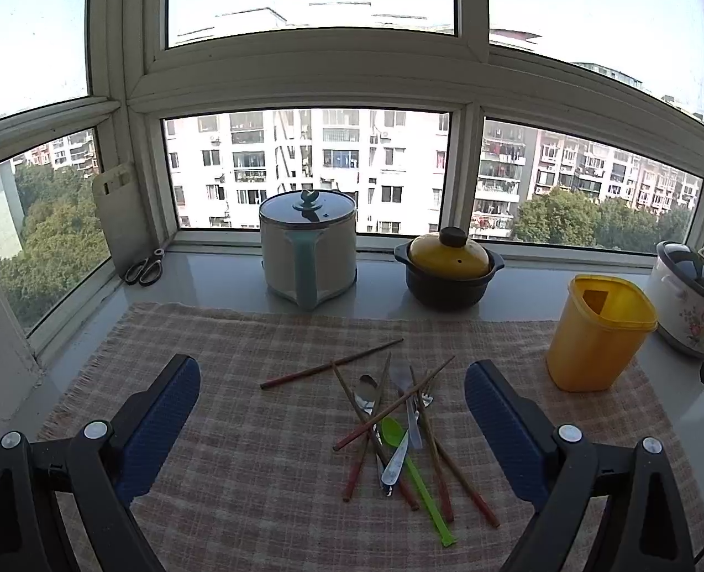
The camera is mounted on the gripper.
distance camera the spot at pixel (588, 288)
Reply in plain English.

Roughly 42.1cm.

Where along the depth axis is the spot at pixel (465, 312), counting from the camera? Reply in plain English.

Approximately 57.6cm.

Is the camera closer to the spot at pixel (195, 220) than to the spot at pixel (100, 168)? Answer yes or no.

no

Could you figure out which of the spot at pixel (582, 269) and the spot at pixel (534, 101) is farther away? Reply in plain English.

The spot at pixel (582, 269), it's more distant.

Depth reading at the spot at pixel (444, 447)? Reply in plain English.

Its depth is about 36.0cm.

